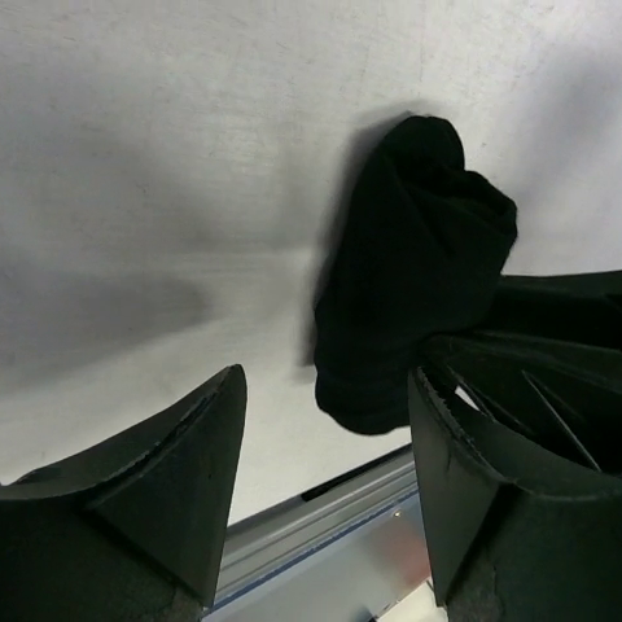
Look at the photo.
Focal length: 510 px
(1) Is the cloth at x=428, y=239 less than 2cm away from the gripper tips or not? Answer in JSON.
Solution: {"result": false}
